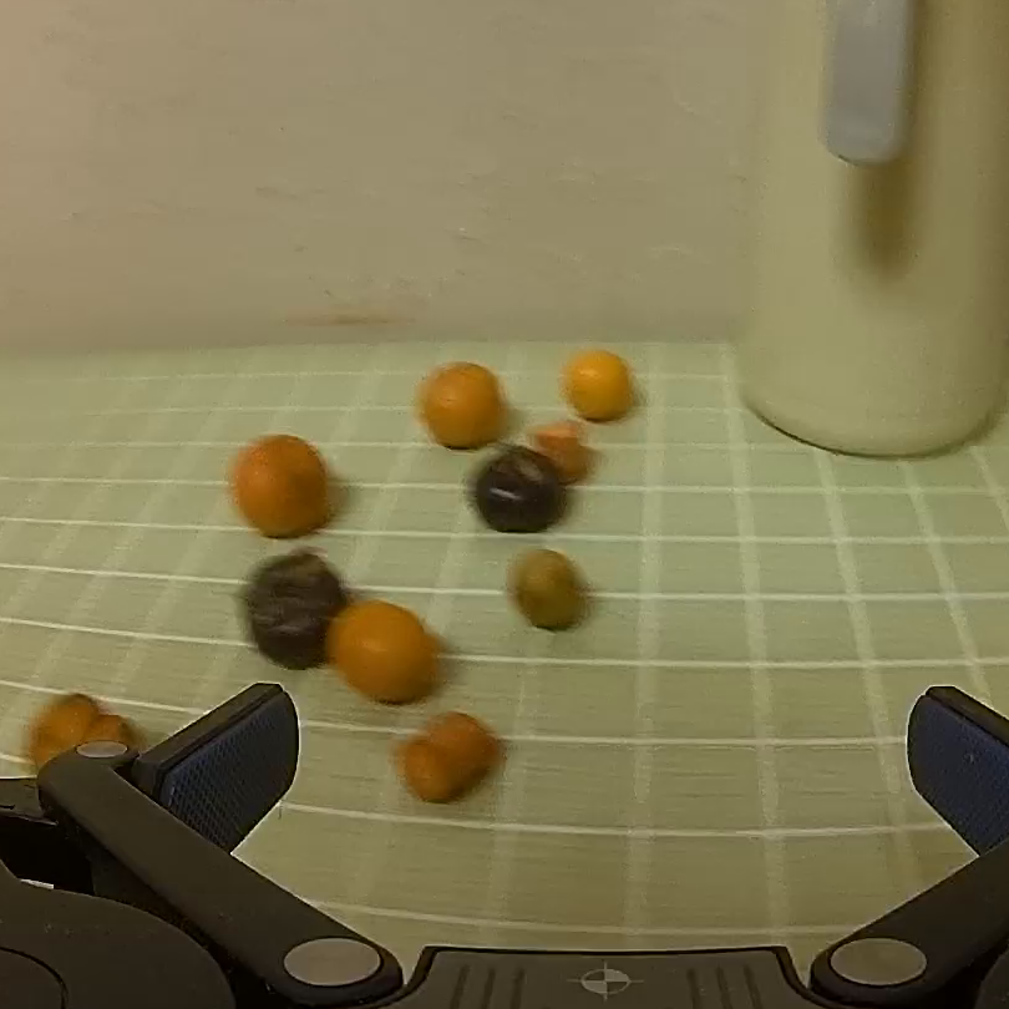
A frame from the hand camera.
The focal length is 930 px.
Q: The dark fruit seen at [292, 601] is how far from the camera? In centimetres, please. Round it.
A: 30 cm
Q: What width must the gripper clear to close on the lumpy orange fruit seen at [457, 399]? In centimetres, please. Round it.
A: 4 cm
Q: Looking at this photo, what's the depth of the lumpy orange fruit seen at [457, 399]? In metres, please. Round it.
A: 0.40 m
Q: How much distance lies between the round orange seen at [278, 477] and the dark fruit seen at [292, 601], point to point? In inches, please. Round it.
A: 3 in
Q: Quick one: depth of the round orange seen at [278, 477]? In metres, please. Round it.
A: 0.35 m
